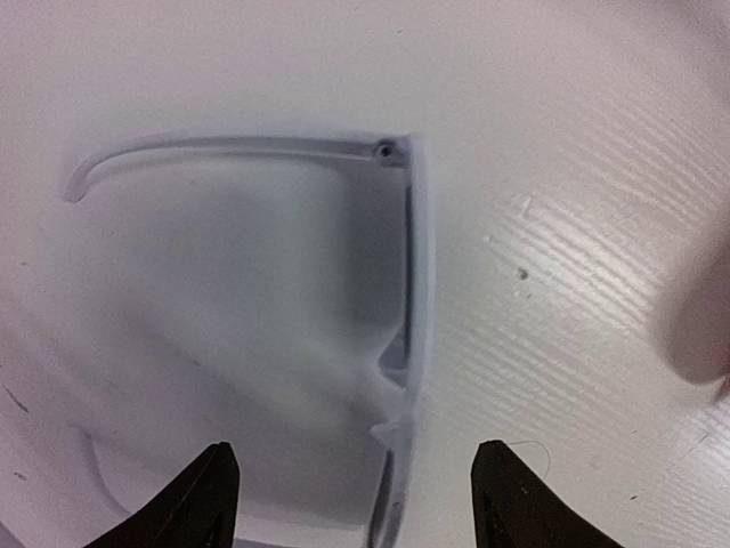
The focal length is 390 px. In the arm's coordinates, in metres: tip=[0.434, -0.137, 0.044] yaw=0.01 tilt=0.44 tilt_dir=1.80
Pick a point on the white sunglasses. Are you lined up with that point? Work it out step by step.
White sunglasses: pixel (413, 285)
Spot straight below the gripper: (365, 413)
Gap right in the image: about 0.015 m
Gap up in the image: about 0.046 m
Image right, in the arm's axes = (cos(yaw), sin(yaw)) = (cos(0.01), sin(0.01)) = (1.000, 0.010)
Image up, in the arm's axes = (-sin(yaw), cos(yaw)) = (-0.010, 1.000)
Move = gap right * image right + gap up * image up = 0.015 * (1.000, 0.010) + 0.046 * (-0.010, 1.000) = (0.015, 0.046) m
New position = tip + move = (0.434, -0.137) + (0.015, 0.046) = (0.449, -0.091) m
Length of the move = sqrt(0.015^2 + 0.046^2) = 0.048 m
Lined up (within 0.02 m)? 0.048 >= 0.02, so no
